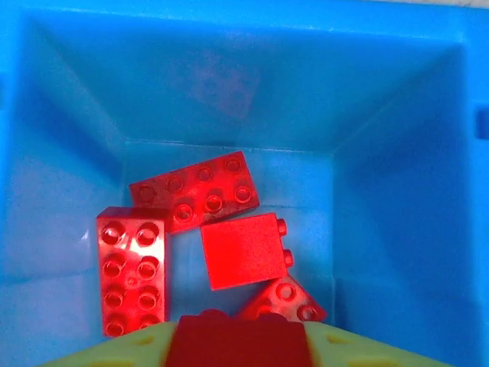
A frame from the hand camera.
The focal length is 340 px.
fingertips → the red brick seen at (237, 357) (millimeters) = 17
